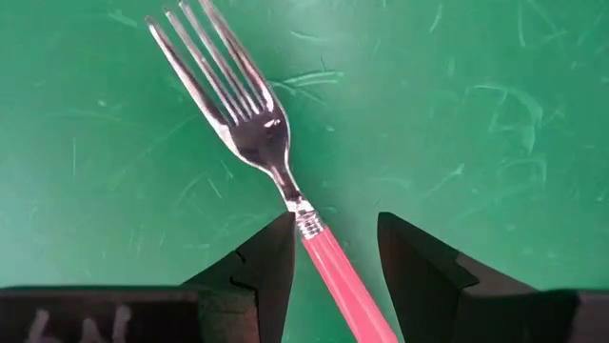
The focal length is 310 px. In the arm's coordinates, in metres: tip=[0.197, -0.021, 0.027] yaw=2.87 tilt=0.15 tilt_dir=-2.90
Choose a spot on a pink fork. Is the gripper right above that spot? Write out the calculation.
Pink fork: pixel (271, 167)
Where the gripper would land: (322, 189)
Gap right in the image ≈ -0.023 m
Gap up in the image ≈ 0.015 m
Image right, in the arm's axes = (cos(yaw), sin(yaw)) = (cos(2.87), sin(2.87)) = (-0.963, 0.268)
Image up, in the arm's axes = (-sin(yaw), cos(yaw)) = (-0.268, -0.963)
Move = gap right × image right + gap up × image up = -0.023 × (-0.963, 0.268) + 0.015 × (-0.268, -0.963) = (0.018, -0.021) m
Goal = tip + move = (0.197, -0.021) + (0.018, -0.021) = (0.215, -0.042) m
Length of the move = √(0.018² + (-0.021)²) = 0.028 m
Lined up (within 0.02 m)? 0.028 ≥ 0.02, so no
